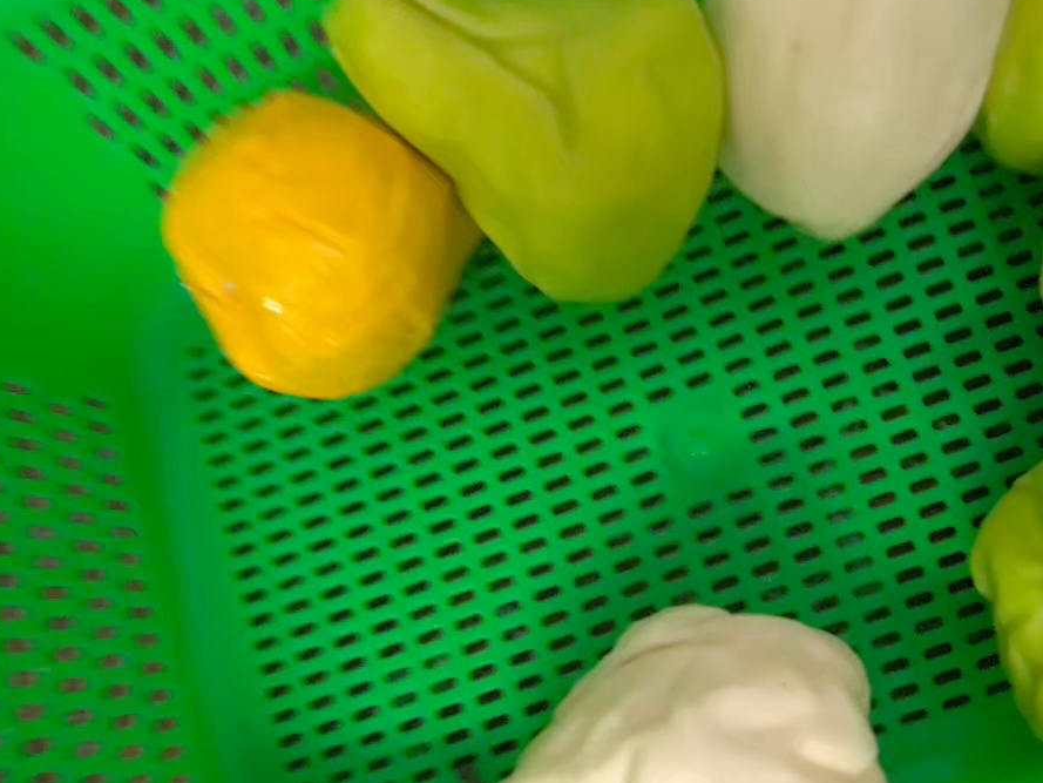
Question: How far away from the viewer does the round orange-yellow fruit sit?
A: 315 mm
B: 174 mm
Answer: B: 174 mm

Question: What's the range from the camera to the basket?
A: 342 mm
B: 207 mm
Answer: B: 207 mm

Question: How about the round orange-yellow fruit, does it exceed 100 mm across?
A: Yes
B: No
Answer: B: No

